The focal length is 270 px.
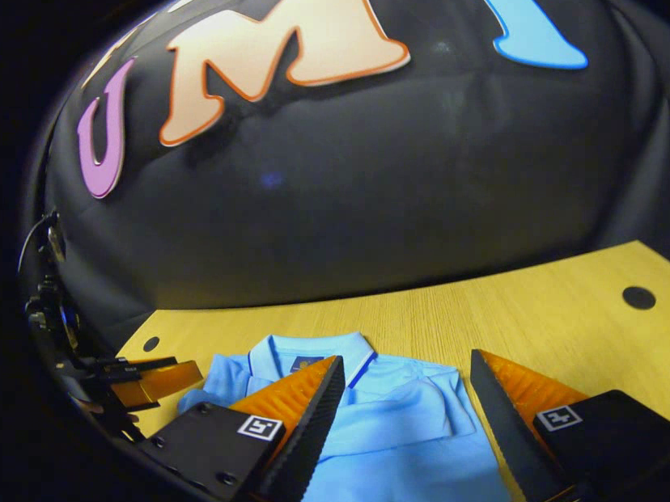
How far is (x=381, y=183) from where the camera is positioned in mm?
294

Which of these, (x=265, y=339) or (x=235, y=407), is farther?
(x=265, y=339)

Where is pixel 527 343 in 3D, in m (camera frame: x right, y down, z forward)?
(0.186, 0.111, 0.191)

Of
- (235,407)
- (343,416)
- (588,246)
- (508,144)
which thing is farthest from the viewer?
(588,246)

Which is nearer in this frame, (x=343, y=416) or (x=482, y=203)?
(x=343, y=416)

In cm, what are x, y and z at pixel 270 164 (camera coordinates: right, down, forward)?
(-8.6, -12.0, 30.4)

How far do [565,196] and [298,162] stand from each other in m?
0.371

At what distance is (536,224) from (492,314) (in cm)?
16.5

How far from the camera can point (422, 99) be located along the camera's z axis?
238 mm

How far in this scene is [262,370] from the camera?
0.269m

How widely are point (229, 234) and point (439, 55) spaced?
390 millimetres

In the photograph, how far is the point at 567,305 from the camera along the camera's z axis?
20.6cm

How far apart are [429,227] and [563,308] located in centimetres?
20.8

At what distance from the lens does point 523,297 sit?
0.251m

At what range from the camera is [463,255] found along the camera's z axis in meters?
0.322

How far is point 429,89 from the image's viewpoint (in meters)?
0.231

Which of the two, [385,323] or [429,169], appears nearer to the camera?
[429,169]

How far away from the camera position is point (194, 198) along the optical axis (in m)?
0.343

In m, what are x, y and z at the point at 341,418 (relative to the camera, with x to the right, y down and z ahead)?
(-0.007, 0.169, 0.188)

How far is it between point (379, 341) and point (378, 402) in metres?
0.098

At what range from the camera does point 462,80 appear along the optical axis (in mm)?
216

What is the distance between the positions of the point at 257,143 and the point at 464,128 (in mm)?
253

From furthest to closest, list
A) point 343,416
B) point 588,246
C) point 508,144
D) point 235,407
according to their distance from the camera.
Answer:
point 588,246
point 508,144
point 343,416
point 235,407
